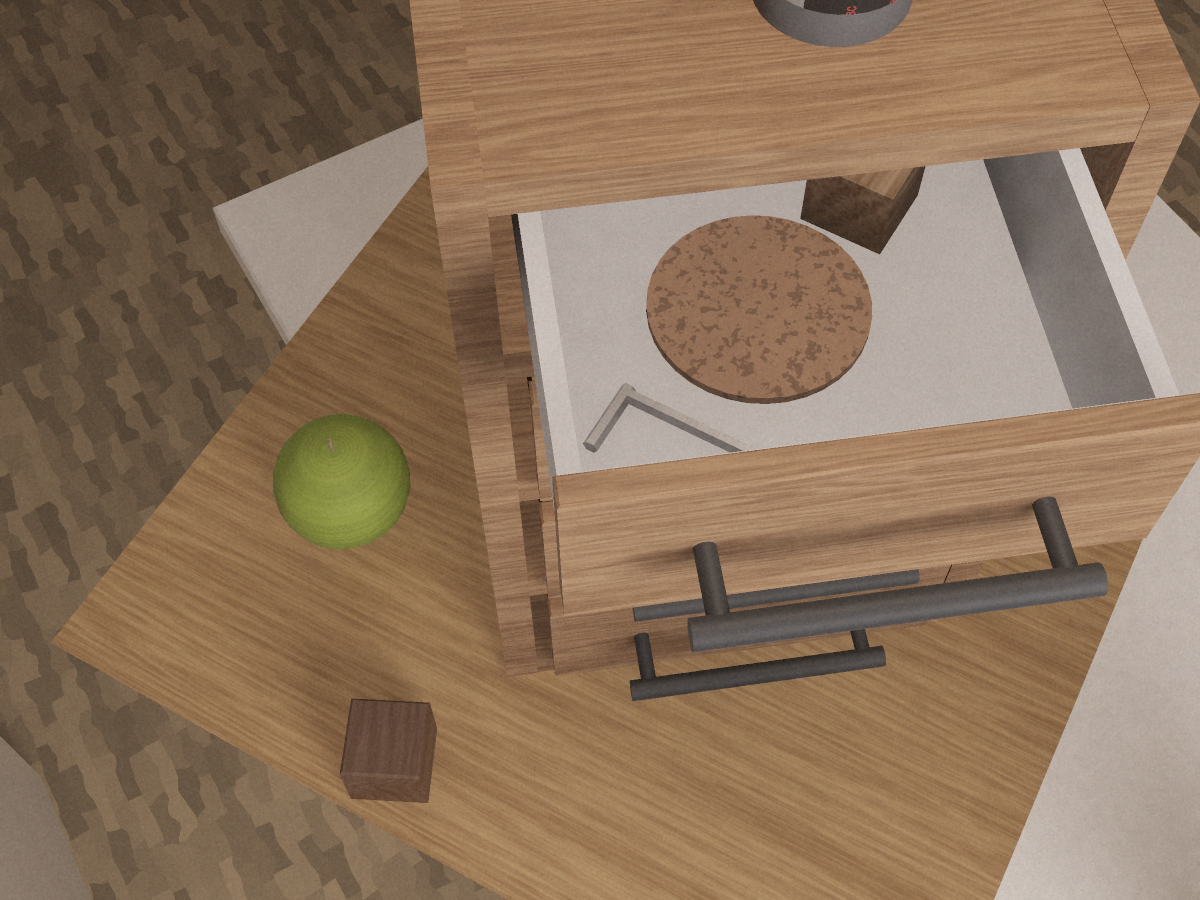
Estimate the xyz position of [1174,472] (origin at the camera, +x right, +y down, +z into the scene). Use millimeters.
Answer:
(189, 7, 499)

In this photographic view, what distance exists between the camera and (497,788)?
82.5cm

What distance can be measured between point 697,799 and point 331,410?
0.333 m

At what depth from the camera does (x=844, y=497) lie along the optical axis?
480 mm

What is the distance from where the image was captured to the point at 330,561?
0.896 metres

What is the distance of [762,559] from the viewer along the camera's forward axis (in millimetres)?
510

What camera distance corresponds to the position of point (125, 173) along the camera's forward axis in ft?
6.426

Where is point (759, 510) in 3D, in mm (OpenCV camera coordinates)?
(50, 19, 479)

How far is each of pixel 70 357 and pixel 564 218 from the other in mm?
1347

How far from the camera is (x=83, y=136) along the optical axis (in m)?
1.992

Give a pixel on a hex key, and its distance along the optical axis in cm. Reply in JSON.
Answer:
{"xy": [661, 413], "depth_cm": 56.2}

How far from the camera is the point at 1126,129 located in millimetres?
523

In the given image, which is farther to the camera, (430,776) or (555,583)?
(430,776)

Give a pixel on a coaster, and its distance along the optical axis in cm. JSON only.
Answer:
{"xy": [759, 309], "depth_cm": 58.7}

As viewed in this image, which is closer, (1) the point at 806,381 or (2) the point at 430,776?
(1) the point at 806,381

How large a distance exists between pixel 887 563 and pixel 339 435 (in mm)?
414

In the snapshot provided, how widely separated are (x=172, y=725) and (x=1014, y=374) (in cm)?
120.8

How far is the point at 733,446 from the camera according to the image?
0.554 metres
